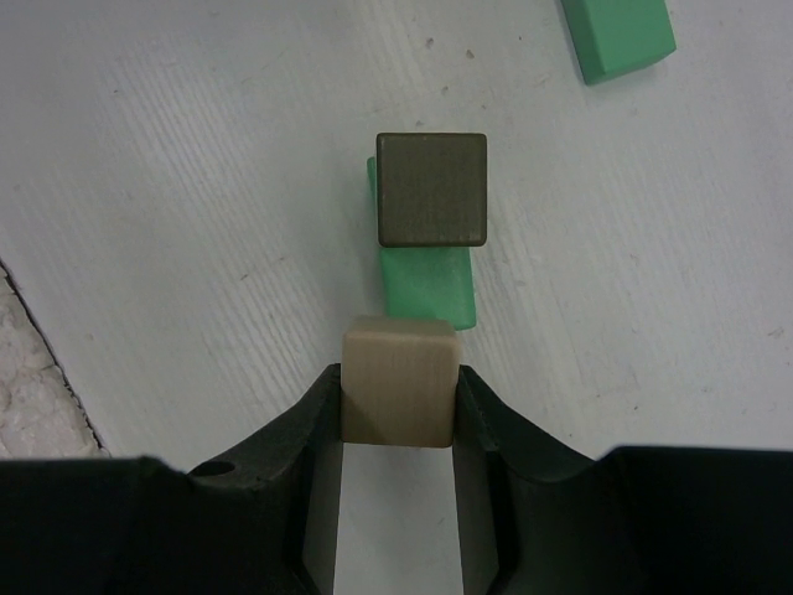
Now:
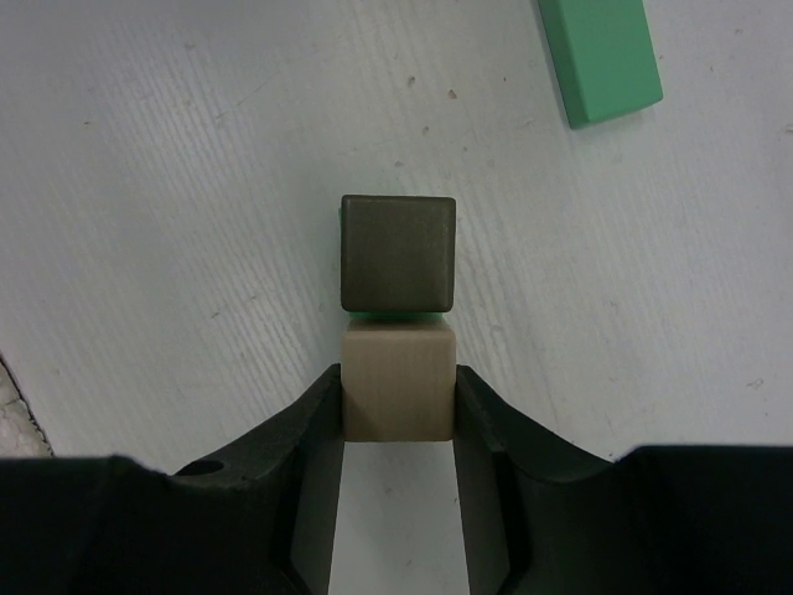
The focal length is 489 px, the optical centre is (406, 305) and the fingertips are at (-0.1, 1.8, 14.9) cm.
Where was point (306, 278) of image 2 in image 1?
[333, 238]
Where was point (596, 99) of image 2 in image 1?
[611, 52]
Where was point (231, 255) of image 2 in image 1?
[258, 217]
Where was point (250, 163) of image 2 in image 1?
[275, 125]
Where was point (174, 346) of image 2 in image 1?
[204, 309]
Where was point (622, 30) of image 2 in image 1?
out of view
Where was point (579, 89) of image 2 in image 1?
[594, 43]
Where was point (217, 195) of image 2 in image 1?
[243, 158]
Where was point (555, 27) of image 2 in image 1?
out of view
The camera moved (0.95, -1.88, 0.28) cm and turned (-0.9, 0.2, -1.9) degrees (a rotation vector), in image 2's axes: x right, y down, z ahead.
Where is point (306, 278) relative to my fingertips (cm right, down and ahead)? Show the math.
In image 1: (333, 238)
Lens distortion: small
Without the rotation = (333, 238) rotated by (0.9, -0.2, 1.9) degrees = (333, 228)
Parallax in y = 228 - 278 = -50 px
Pixels from centre = 228 - 305 = -77 px
Depth = (focal length × move down - pixels from centre × move ahead) / parallax = (489 × (-1.88) - (-77) × 0.28) / (-50) = (-919.32 - (-21.56)) / (-50) = -897.76 / (-50) = 18.0 cm
Right of the camera = (x - centre x) × depth / focal length = (306 - 406) × 18.0 / 489 = -3.7 cm
Down from the camera = (y - centre y) × depth / focal length = (278 - 305) × 18.0 / 489 = -1.0 cm
Offset = (right, down, depth) - fingertips = (-3.7, -1.0, 18.0) - (-0.1, 1.8, 14.9) = (-3.6, -2.8, 3.1) cm
If I closed now, would that point be between the fingertips? no
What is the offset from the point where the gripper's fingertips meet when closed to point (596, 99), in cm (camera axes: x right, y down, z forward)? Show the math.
In image 1: (611, 52)
Lens distortion: small
Without the rotation = (611, 52) rotated by (0.9, -0.2, 1.9) degrees = (619, 50)
Parallax in y = 50 - 99 = -49 px
Pixels from centre = 50 - 305 = -255 px
Depth = (focal length × move down - pixels from centre × move ahead) / parallax = (489 × (-1.88) - (-255) × 0.28) / (-49) = (-919.32 - (-71.4)) / (-49) = -847.92 / (-49) = 17.3 cm
Right of the camera = (x - centre x) × depth / focal length = (596 - 406) × 17.3 / 489 = 6.7 cm
Down from the camera = (y - centre y) × depth / focal length = (99 - 305) × 17.3 / 489 = -7.3 cm
Offset = (right, down, depth) - fingertips = (6.7, -7.3, 17.3) - (-0.1, 1.8, 14.9) = (6.8, -9.1, 2.4) cm
If I closed now, would that point be between the fingertips? no
